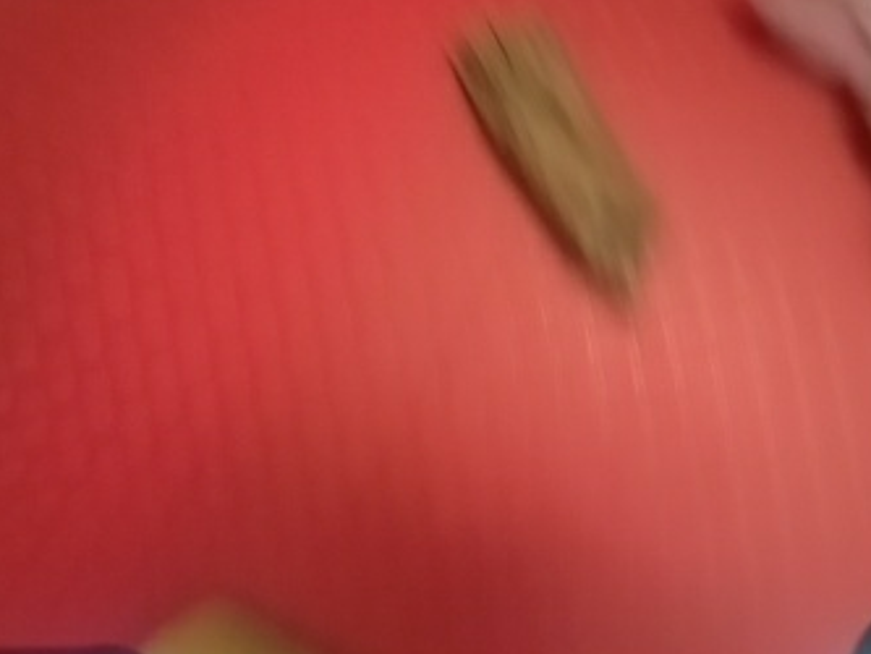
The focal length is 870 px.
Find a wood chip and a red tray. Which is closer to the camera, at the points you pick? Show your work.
Wood chip: pixel (537, 113), depth ≈ 17.6 cm
Red tray: pixel (129, 291), depth ≈ 19.6 cm
Comparison: 17.6 < 19.6
Closer to the camera: wood chip
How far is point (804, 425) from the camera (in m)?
0.18
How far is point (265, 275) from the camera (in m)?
0.19
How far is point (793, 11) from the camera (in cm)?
17.4
